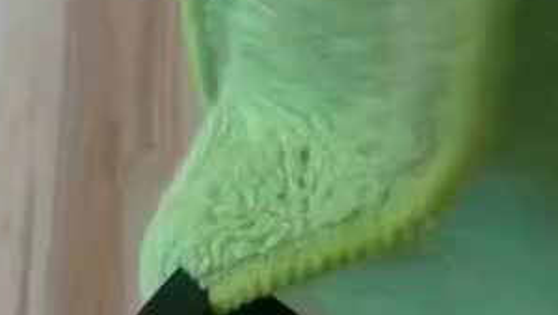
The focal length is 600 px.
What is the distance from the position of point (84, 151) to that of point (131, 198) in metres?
0.033

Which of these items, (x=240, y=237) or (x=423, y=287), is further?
(x=423, y=287)

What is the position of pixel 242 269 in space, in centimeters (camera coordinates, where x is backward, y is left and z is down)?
(-9.8, 0.6, 1.8)

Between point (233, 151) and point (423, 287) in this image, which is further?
point (423, 287)

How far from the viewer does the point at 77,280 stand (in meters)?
0.221

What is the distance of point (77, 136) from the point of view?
0.251m

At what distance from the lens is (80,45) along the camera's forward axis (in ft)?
0.898

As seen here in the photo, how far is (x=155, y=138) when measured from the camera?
243 mm

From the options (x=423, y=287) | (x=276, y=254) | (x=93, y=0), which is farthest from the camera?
(x=93, y=0)

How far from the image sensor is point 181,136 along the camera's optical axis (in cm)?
24.1

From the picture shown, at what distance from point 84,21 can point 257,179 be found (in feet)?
0.681

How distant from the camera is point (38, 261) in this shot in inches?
8.96

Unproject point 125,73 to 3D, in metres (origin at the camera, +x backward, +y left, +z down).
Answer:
(-0.261, 0.068, -0.037)

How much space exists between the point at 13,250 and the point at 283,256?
173 millimetres

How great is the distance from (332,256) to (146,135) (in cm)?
15.9

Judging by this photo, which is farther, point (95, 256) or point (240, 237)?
point (95, 256)

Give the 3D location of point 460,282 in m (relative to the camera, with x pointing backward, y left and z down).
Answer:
(-0.198, -0.055, 0.039)

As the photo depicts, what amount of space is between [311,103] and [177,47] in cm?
16.5

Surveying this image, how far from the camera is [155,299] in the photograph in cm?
8.7

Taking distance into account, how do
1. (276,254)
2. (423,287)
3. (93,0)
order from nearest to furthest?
(276,254) → (423,287) → (93,0)

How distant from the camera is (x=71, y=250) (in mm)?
227

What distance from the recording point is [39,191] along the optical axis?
24.2 centimetres
